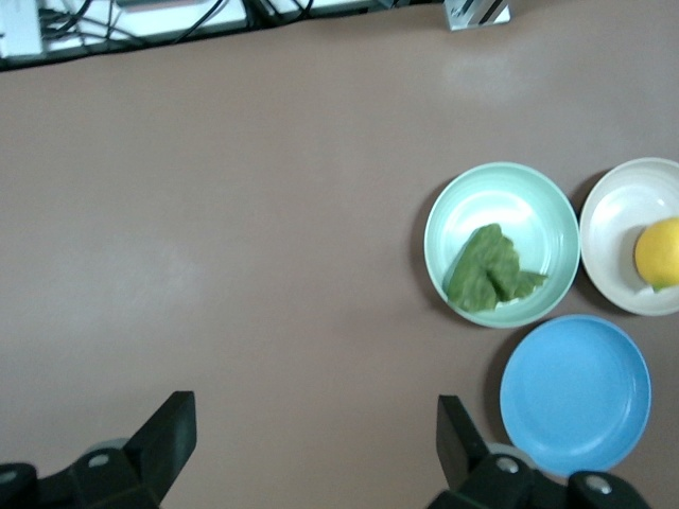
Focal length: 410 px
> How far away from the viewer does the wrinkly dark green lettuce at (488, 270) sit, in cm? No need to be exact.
50
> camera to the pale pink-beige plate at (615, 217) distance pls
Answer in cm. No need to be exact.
53
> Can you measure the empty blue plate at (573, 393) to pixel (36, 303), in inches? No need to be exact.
26
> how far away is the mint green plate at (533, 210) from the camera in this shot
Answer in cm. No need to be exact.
52
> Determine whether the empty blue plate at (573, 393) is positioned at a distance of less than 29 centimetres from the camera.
No.
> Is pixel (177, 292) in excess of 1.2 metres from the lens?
No.
